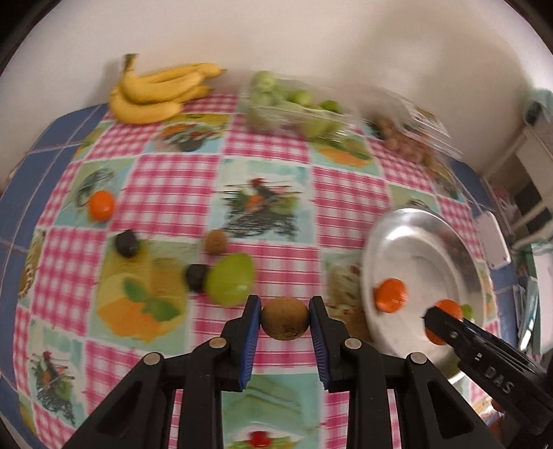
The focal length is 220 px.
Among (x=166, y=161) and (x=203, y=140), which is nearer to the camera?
(x=166, y=161)

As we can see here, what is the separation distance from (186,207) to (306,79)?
1.144 ft

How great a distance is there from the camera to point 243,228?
23.9cm

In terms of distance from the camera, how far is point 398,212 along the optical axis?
0.248 meters

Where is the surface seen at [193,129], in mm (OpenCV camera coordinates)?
(-135, -156, 316)

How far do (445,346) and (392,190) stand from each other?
0.814ft

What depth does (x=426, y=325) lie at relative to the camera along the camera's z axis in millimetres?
132

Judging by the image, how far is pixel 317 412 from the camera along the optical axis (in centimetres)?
14.9

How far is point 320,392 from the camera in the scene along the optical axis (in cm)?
16.1

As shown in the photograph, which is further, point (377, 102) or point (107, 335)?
point (377, 102)

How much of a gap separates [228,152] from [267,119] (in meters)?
0.075

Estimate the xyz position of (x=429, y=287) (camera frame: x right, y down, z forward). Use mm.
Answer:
(209, 82, 238)

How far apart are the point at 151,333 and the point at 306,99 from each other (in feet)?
1.360

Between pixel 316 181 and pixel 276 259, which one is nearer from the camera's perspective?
pixel 276 259

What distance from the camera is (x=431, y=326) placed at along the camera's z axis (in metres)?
0.126

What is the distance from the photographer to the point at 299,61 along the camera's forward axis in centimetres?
34.3

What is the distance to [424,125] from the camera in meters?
0.317

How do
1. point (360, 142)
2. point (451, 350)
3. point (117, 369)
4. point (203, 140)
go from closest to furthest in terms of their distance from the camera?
1. point (117, 369)
2. point (451, 350)
3. point (203, 140)
4. point (360, 142)

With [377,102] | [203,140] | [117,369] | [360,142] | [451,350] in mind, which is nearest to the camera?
[117,369]

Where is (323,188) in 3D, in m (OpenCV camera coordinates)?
(0.062, -0.048, 0.288)

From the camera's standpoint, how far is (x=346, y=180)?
304 mm

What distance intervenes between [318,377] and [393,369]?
145mm

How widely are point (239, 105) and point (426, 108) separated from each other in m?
0.427
